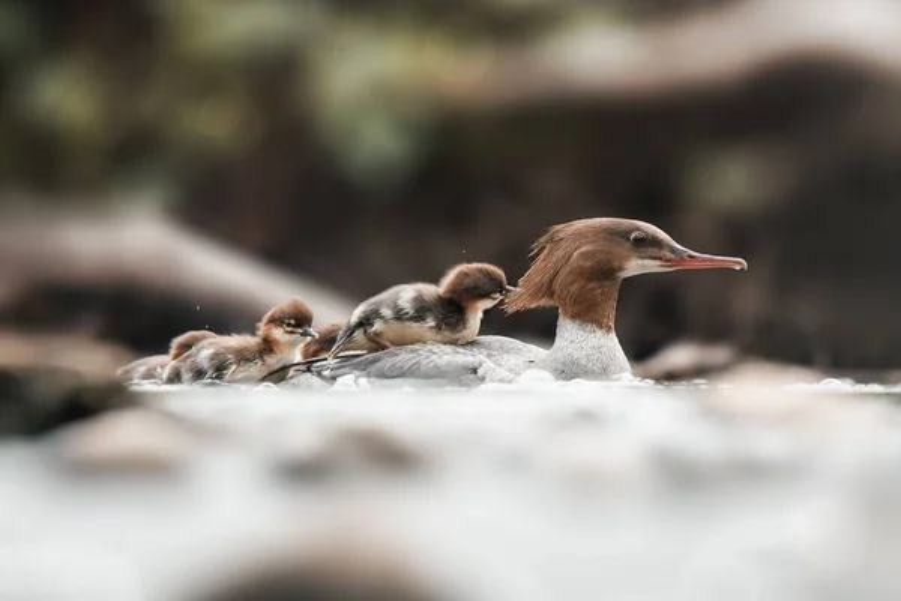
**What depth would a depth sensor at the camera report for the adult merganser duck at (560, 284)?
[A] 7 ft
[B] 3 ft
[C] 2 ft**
A

